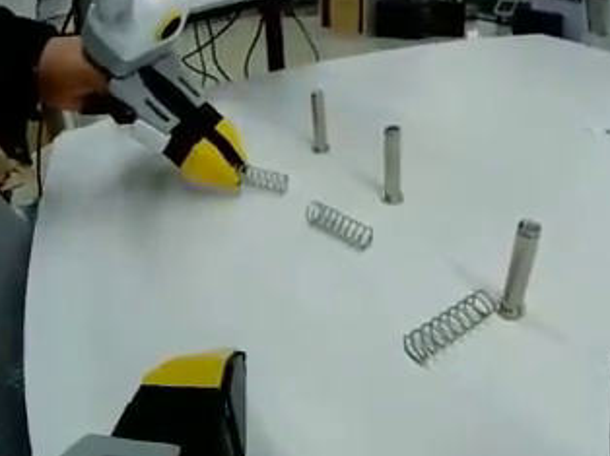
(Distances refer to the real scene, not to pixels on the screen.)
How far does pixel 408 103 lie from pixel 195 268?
1.143ft

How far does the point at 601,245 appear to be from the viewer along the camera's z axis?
0.228 metres

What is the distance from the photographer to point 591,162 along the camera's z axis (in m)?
0.323

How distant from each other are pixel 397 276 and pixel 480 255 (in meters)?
0.057

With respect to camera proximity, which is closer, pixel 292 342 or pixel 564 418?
pixel 564 418

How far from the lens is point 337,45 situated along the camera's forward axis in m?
4.291

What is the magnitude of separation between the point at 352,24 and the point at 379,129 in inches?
195.08

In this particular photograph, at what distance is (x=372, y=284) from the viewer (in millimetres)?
239

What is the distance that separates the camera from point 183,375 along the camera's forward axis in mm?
89

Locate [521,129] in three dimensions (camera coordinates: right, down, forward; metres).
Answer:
(0.236, -0.109, 0.398)

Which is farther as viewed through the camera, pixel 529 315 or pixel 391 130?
pixel 391 130

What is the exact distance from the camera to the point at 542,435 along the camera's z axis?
0.141 metres

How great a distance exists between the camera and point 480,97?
0.491m

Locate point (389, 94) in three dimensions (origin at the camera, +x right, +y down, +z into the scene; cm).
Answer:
(10.9, -18.0, 52.4)

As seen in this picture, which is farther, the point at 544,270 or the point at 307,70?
the point at 307,70

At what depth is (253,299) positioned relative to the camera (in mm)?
241

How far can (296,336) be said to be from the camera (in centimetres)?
21.5

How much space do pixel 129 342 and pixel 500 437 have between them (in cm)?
19.9

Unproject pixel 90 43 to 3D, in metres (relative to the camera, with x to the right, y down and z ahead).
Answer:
(-0.176, -0.130, 0.266)

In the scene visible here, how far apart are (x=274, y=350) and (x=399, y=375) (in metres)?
0.065

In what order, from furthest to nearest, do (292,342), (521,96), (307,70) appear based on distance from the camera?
(307,70) > (521,96) > (292,342)

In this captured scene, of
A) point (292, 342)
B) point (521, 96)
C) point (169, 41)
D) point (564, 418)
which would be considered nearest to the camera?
point (564, 418)

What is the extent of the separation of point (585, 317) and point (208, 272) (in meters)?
0.229
